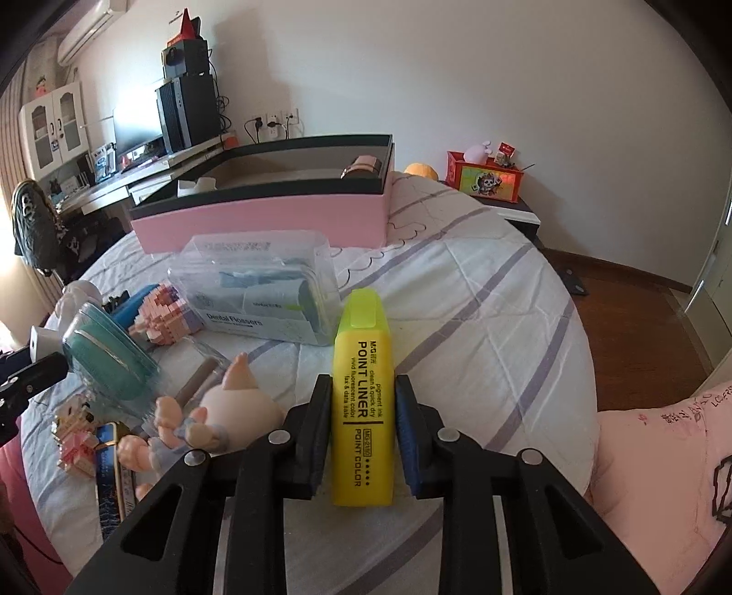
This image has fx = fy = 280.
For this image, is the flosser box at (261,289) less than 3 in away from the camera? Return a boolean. false
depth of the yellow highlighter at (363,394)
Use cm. ~11 cm
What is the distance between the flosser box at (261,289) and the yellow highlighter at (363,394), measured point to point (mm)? ~72 mm
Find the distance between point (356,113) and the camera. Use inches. ~43 in
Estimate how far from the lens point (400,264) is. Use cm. ~20 cm
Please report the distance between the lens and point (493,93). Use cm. ~92 cm
